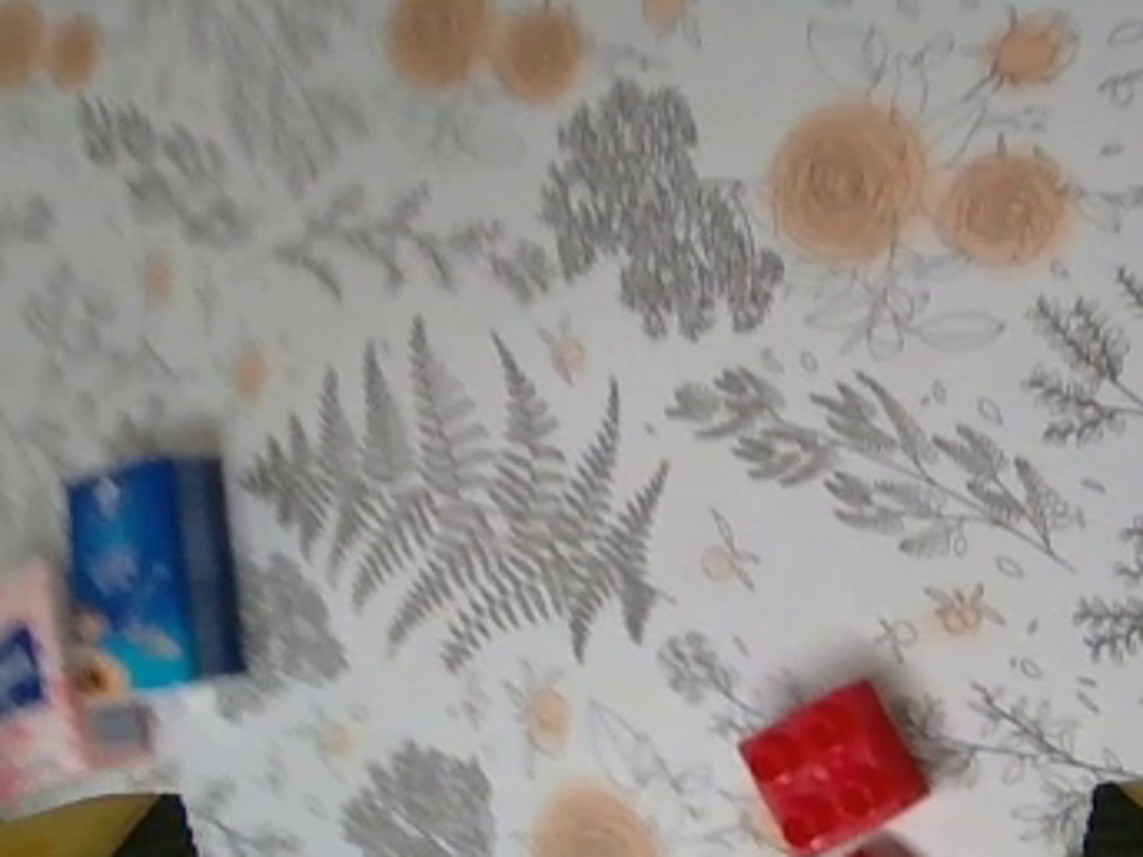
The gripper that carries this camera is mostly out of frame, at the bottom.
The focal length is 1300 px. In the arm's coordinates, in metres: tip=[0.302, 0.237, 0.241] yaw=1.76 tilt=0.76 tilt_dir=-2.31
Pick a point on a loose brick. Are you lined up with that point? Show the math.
Loose brick: at (838, 765)
Going straight down, the gripper lands at: (1140, 635)
Gap right in the picture ≈ -0.066 m
Gap up in the picture ≈ -0.030 m
Picture right, in the arm's axes = (cos(yaw), sin(yaw)) = (cos(1.76), sin(1.76)) = (-0.188, 0.982)
Picture up, in the arm's axes = (-sin(yaw), cos(yaw)) = (-0.982, -0.188)
Move = gap right × picture right + gap up × picture up = -0.066 × (-0.188, 0.982) + (-0.030) × (-0.982, -0.188) = (0.042, -0.059) m
Goal = tip + move = (0.302, 0.237) + (0.042, -0.059) = (0.344, 0.178) m
Distance to move = √(0.042² + (-0.059)²) = 0.072 m
Lined up (within 0.02 m)? 0.072 ≥ 0.02, so no
